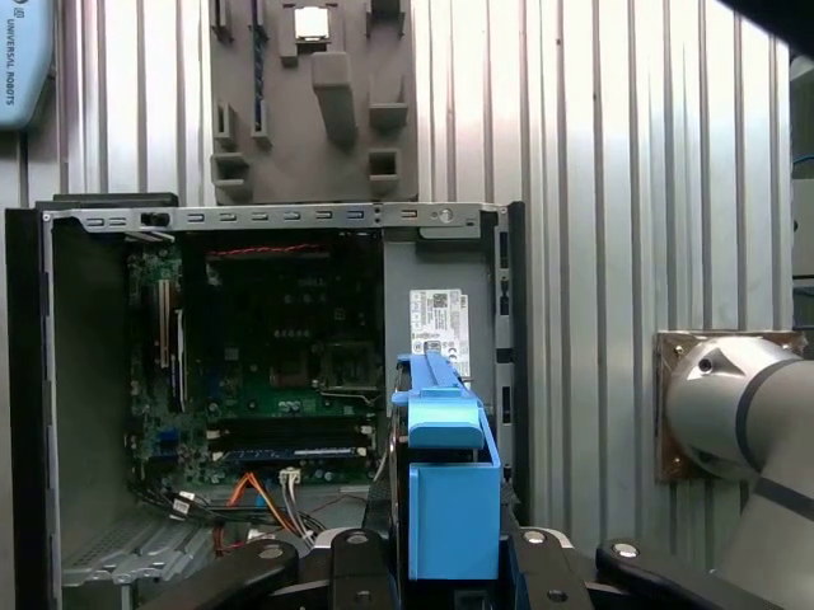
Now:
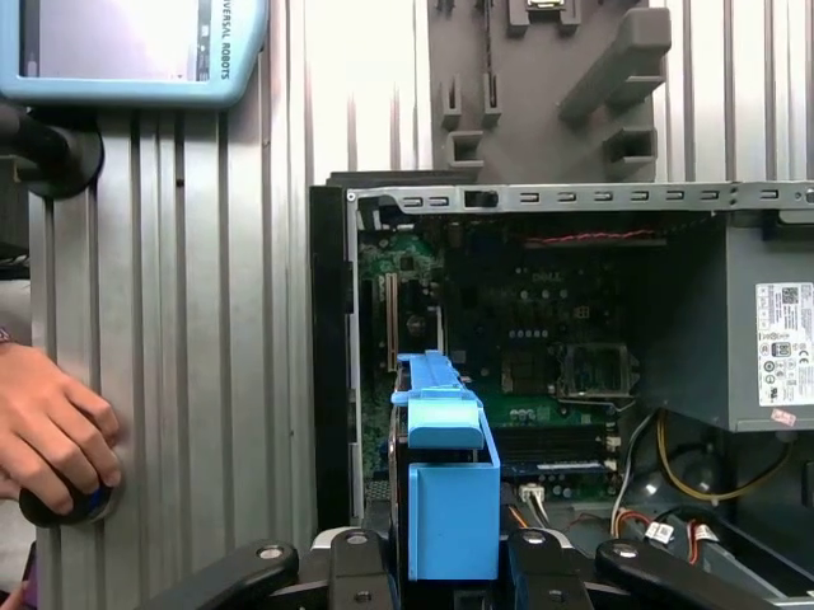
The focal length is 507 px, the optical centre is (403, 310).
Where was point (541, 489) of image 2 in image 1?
[297, 472]
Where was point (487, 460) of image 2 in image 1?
on the gripper
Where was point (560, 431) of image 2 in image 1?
[321, 421]
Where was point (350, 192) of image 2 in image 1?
[45, 213]
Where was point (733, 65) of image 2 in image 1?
[491, 91]
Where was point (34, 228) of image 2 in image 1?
out of view
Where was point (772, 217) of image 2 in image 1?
[417, 233]
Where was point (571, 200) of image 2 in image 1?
[232, 219]
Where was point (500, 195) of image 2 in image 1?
[171, 216]
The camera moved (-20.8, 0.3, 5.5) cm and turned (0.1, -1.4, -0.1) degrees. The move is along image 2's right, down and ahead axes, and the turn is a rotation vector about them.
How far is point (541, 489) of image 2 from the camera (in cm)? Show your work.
Same point in image 1: (297, 472)
Lens distortion: small
Without the rotation = (297, 472) rotated by (-0.1, 1.4, 0.1) degrees = (310, 472)
Shift in x = 310 - 541 = -231 px
Pixels from centre = 310 - 403 = -93 px
Depth = (focal length * move right - pixels from centre * move ahead) / shift = (507 * (-20.8) - (-93) * 5.5) / (-231) = (-10545.6 - (-511.5)) / (-231) = -10034.1 / (-231) = 43.4 cm
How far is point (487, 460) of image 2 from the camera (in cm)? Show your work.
Same point in image 1: it moves with the camera, so can't triangulate
Depth: about 12.0 cm
